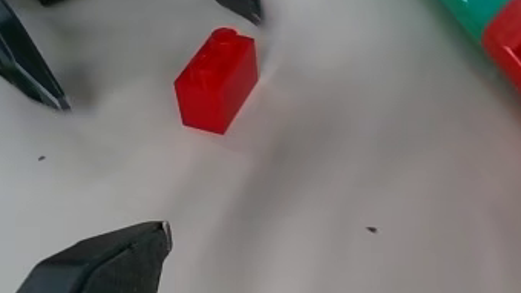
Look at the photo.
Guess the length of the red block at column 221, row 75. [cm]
3.6 centimetres
